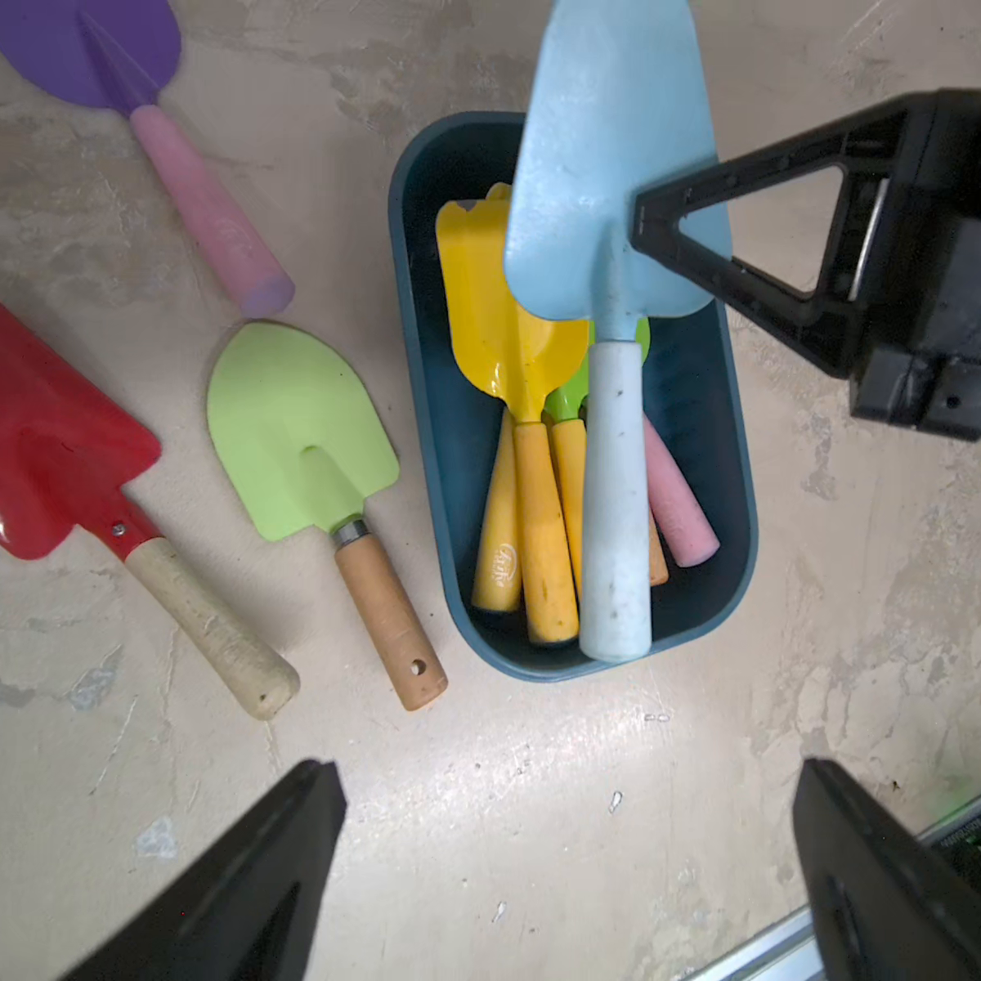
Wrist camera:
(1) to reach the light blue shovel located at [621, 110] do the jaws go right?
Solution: Yes
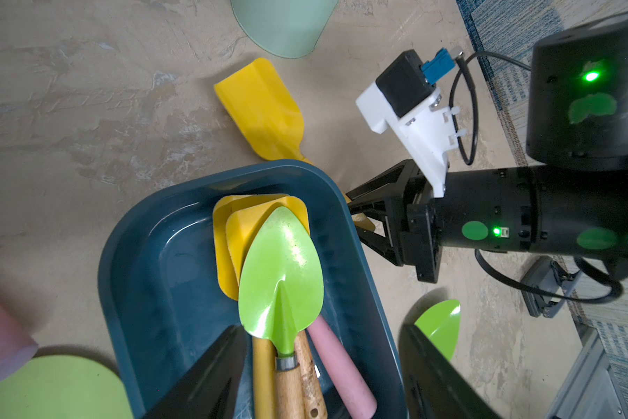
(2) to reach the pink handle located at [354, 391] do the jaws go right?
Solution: Yes
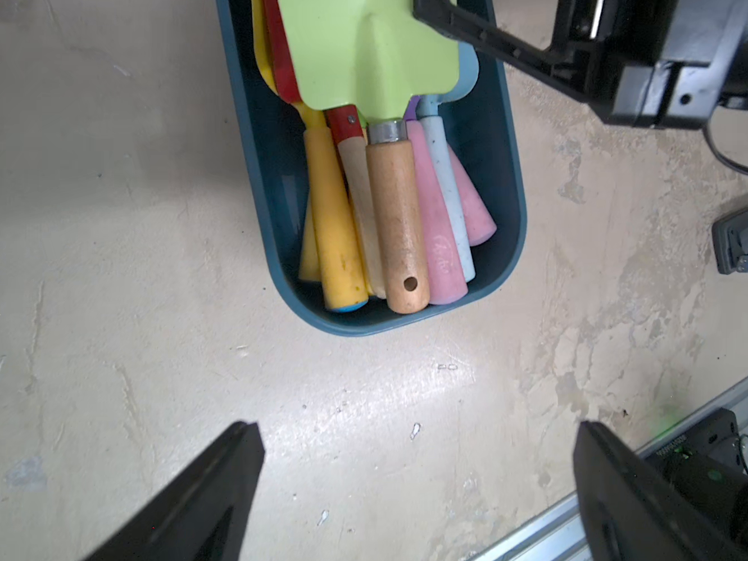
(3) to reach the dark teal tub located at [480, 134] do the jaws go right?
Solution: Yes
